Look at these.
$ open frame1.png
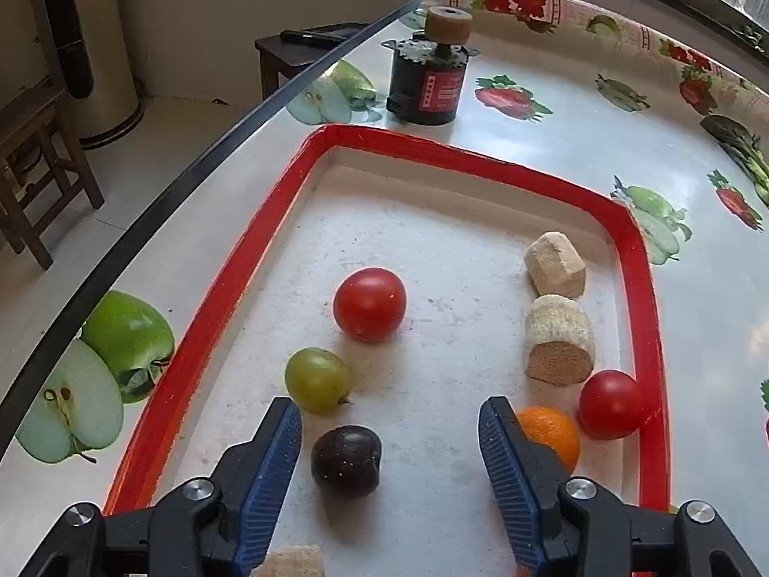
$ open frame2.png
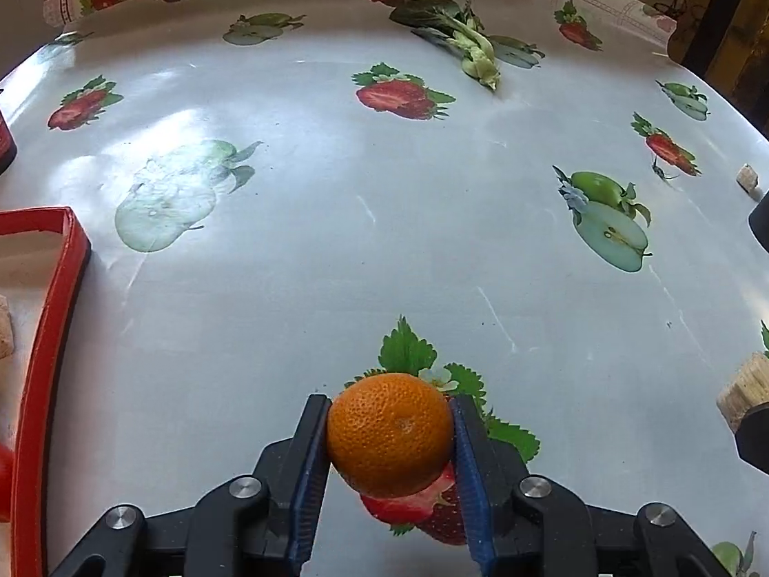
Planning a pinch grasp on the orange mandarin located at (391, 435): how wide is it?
Roughly 3.3 centimeters.

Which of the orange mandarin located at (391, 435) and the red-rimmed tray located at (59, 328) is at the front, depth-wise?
The orange mandarin.

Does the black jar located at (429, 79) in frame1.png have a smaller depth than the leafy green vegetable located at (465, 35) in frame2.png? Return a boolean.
True

